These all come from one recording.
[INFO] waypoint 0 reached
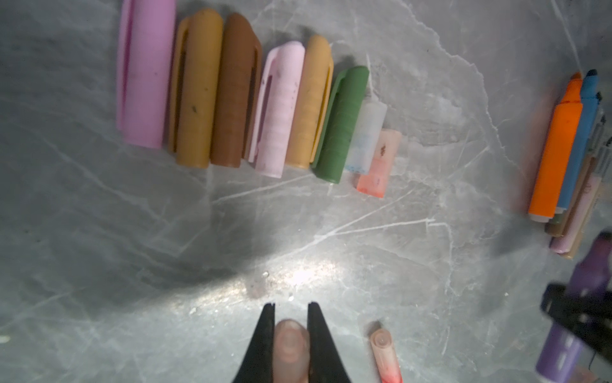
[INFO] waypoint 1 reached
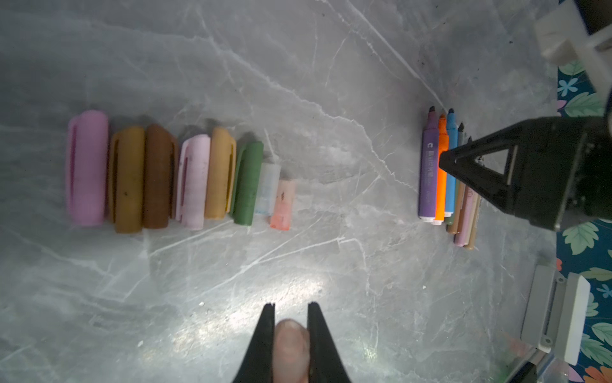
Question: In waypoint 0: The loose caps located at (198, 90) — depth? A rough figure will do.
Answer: 85 millimetres

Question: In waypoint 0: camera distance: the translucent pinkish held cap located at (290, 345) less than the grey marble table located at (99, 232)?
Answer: yes

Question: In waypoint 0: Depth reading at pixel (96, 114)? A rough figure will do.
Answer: 84 millimetres

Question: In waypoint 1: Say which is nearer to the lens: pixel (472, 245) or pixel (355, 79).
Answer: pixel (355, 79)

